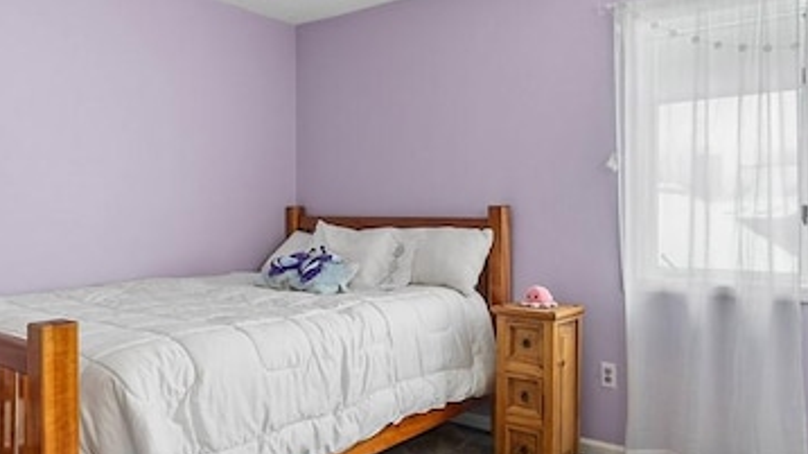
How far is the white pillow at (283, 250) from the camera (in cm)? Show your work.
Opposite edges: (260, 266), (313, 236)
Actual size ≈ 35.3 cm
Size in pixels = √((313 − 260)² + (266 − 236)²) = 61 px
Focal length ≈ 690 px
Distance = focal length × actual size / size in pixels = 690 × 35.3 / 61 = 399.3 cm
